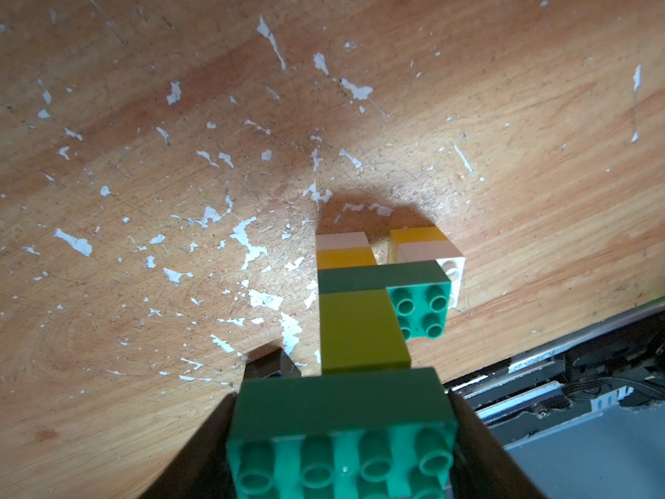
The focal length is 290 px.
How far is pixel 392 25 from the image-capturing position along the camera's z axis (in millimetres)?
137

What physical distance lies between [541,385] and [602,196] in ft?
0.603

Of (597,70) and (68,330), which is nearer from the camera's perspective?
(597,70)

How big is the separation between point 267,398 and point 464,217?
0.158 m

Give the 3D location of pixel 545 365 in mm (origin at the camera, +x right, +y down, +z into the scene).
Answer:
(199, 101, 267)

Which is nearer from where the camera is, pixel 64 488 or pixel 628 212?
pixel 628 212

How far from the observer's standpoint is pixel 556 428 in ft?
1.024

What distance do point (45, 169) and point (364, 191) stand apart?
0.168 meters

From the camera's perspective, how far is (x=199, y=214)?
0.557 feet

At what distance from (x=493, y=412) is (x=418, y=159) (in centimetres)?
26.3

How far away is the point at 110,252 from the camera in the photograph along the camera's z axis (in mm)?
175

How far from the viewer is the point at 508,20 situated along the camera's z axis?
140 mm

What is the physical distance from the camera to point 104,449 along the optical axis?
0.829 feet

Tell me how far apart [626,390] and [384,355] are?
0.359 meters

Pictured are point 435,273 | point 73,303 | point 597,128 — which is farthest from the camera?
point 73,303

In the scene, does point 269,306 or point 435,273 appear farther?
point 269,306

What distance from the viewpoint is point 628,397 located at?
0.301m

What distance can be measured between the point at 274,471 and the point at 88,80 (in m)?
0.171

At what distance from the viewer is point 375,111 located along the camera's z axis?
0.153 metres

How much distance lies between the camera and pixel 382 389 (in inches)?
3.40

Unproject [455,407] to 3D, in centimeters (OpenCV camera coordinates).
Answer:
(3.7, 4.4, 8.6)

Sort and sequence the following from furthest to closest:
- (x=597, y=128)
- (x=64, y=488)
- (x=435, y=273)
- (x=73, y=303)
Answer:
1. (x=64, y=488)
2. (x=73, y=303)
3. (x=597, y=128)
4. (x=435, y=273)

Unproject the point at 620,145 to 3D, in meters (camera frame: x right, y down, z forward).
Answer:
(0.179, -0.061, 0.174)
